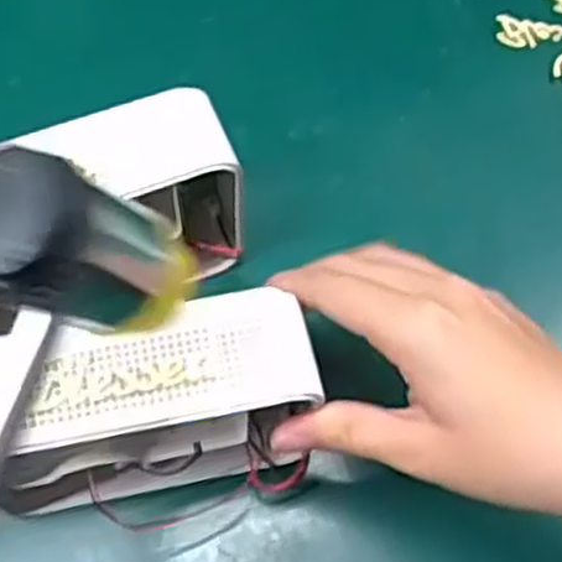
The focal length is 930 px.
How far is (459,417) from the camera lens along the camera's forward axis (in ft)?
1.029

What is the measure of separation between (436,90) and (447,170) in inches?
1.77

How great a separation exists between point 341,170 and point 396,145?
3.1 cm

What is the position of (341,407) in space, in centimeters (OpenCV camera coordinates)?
(2.1, 4.4, 33.5)

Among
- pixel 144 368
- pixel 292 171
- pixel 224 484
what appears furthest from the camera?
pixel 292 171

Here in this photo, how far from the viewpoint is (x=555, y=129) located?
467 mm

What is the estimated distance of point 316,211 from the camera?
0.446m

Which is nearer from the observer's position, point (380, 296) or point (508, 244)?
point (380, 296)

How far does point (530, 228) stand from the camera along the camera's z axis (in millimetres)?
444

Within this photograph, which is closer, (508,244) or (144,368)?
(144,368)

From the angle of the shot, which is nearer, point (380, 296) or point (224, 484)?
point (380, 296)

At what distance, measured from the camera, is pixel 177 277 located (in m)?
0.257

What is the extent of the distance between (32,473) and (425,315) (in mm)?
154

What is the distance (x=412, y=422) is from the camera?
325mm

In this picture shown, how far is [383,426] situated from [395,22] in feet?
0.804

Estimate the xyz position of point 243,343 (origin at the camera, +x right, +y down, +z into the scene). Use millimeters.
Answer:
(-13, 21, 320)

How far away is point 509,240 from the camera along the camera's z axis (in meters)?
0.441

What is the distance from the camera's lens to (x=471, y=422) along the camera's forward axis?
1.026 ft

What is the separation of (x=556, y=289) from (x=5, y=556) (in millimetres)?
264

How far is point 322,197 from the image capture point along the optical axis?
0.449 meters

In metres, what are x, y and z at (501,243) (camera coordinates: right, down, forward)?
(0.103, -0.018, 0.441)

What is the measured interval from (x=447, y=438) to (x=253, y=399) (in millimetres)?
65

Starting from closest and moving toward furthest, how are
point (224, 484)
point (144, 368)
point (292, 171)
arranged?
point (144, 368), point (224, 484), point (292, 171)
